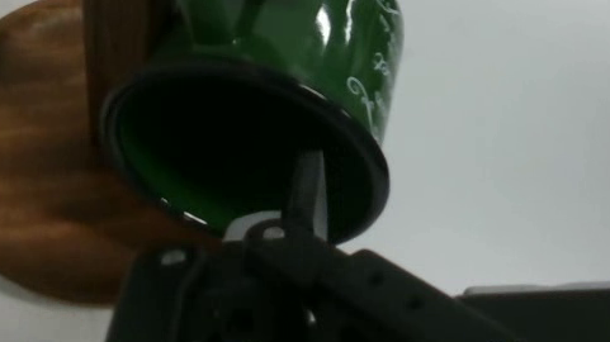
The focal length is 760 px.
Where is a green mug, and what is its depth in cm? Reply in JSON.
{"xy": [272, 69], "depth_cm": 21.1}
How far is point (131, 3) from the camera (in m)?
0.230
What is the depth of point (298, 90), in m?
0.211
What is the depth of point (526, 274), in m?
0.359
